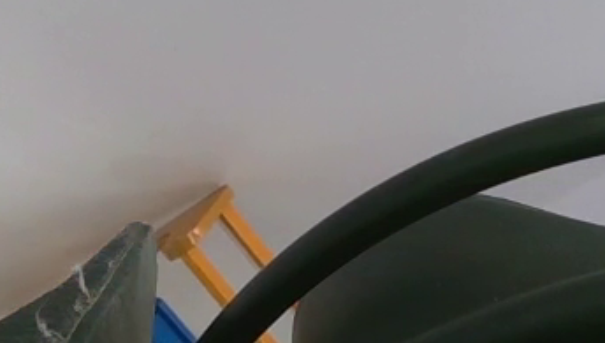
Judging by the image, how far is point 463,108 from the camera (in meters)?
0.684

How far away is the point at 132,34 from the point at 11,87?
3.62 inches

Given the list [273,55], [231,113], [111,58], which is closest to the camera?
[111,58]

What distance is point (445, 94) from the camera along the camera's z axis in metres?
0.656

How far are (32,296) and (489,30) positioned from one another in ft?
1.681

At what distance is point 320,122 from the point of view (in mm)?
640

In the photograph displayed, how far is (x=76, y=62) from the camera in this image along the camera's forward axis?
50.1cm

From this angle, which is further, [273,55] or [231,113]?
[231,113]

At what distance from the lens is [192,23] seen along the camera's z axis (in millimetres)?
499

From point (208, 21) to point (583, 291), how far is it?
1.491 feet

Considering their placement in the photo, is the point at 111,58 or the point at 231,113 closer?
the point at 111,58

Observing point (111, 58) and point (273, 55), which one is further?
point (273, 55)

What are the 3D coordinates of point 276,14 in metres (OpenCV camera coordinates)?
(-0.018, -0.106, 0.513)

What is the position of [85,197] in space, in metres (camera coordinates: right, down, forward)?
(-0.185, 0.022, 0.644)

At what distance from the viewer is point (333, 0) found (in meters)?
0.516

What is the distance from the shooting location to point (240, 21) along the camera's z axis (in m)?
0.511

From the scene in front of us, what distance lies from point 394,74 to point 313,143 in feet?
0.330

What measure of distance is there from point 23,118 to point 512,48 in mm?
385

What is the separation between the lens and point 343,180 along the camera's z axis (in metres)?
0.741

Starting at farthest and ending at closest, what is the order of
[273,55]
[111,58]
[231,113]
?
[231,113]
[273,55]
[111,58]

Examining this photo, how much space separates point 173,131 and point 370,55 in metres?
0.164

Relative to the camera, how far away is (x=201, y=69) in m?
0.541

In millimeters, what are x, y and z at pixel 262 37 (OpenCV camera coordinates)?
(-28, -93, 529)
